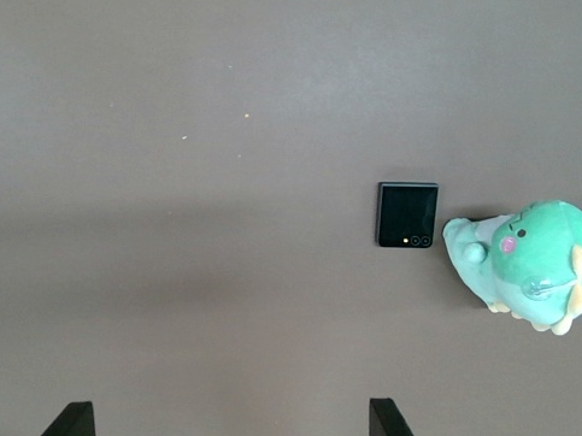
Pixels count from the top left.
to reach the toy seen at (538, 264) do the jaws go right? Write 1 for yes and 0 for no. 1
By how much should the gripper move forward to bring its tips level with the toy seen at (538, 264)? About 0.274 meters.
